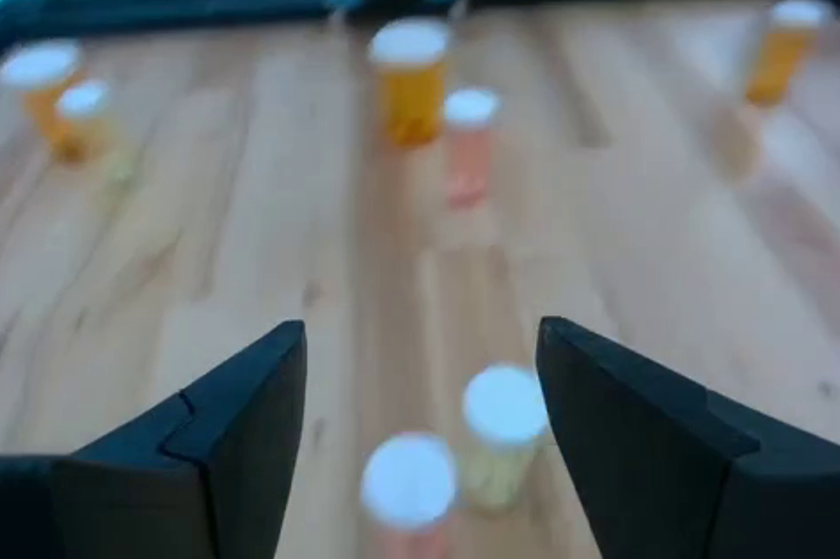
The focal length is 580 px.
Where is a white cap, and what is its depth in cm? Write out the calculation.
Pixel: (411, 467)
Edges: (363, 481), (455, 481)
Span in the image = 455 - 363 = 92 px
Actual span: about 2.7 cm
Distance = focal length * actual span / span in the image = 580 * 2.7 / 92 = 17.0 cm
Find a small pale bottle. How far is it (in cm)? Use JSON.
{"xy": [507, 416], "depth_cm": 17.6}
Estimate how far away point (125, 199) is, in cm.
36.2
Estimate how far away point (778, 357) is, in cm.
25.2
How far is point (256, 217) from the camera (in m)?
0.342
